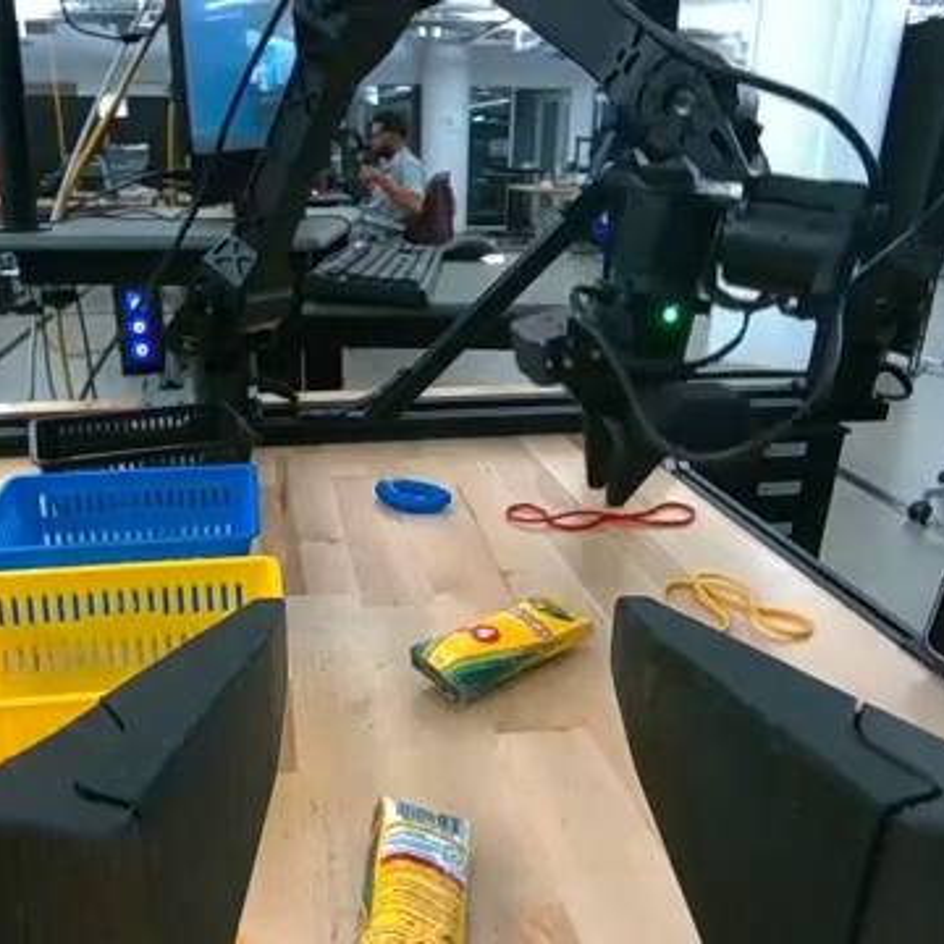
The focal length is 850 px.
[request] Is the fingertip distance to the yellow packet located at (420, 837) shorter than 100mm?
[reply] Nope
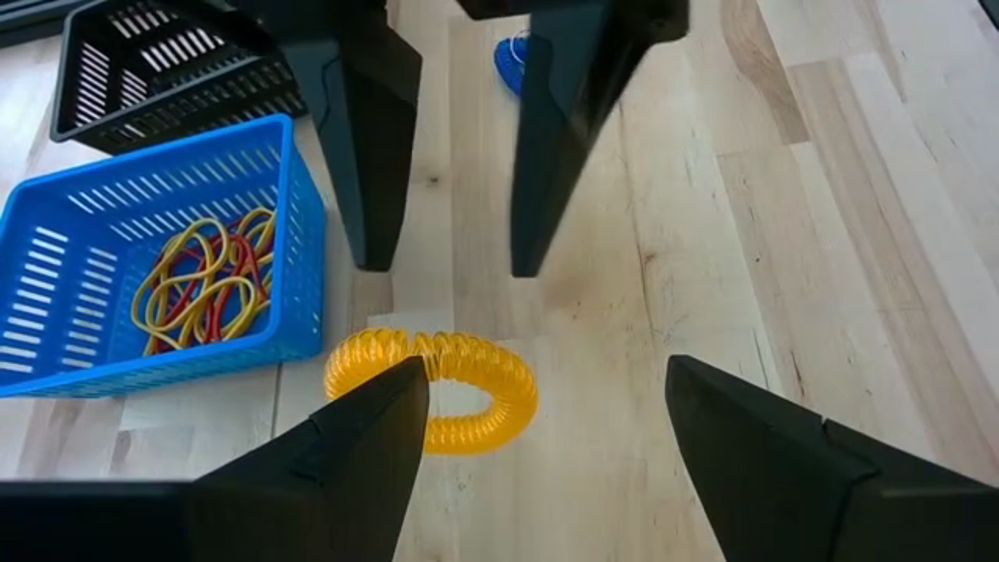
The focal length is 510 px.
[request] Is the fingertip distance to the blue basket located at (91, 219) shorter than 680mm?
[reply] Yep
